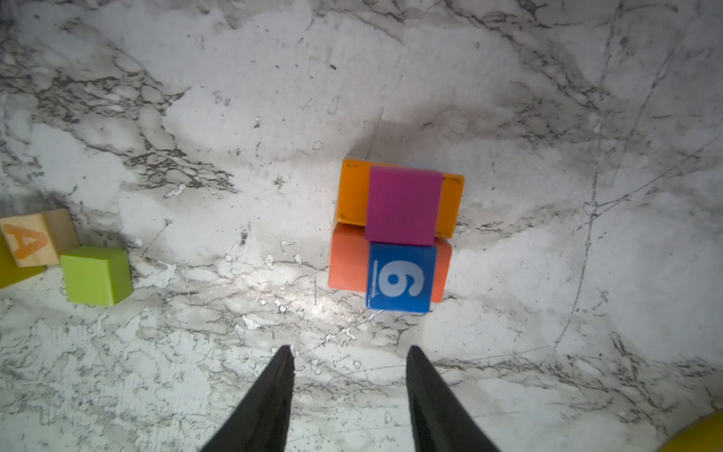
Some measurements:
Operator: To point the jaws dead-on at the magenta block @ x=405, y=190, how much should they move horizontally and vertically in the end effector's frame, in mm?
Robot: Shift 23 millimetres right and 50 millimetres up.
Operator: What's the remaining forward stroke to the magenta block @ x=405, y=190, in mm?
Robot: Roughly 36 millimetres.
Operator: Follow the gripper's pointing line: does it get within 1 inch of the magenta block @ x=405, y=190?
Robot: no
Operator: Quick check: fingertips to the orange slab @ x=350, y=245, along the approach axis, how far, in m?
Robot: Roughly 0.045 metres ahead of the tips.
